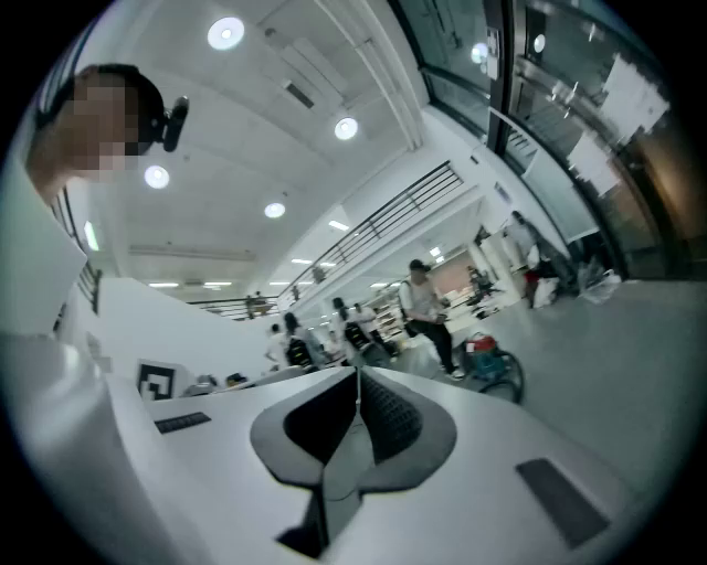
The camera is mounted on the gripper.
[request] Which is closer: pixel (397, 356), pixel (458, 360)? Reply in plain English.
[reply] I'd say pixel (458, 360).
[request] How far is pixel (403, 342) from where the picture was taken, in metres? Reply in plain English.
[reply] 4.79 m, roughly.
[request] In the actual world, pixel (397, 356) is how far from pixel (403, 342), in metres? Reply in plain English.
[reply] Roughly 0.69 m.
